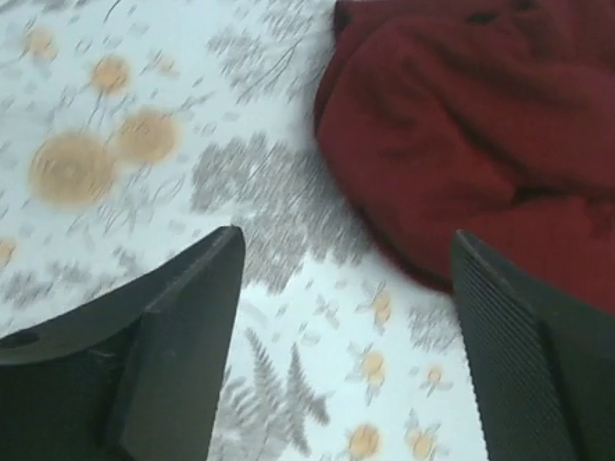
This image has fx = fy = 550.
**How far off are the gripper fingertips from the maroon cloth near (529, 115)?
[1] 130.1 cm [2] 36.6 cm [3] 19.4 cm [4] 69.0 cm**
[3] 19.4 cm

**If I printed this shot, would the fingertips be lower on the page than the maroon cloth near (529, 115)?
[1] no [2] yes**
[2] yes

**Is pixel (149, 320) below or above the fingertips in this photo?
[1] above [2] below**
[2] below

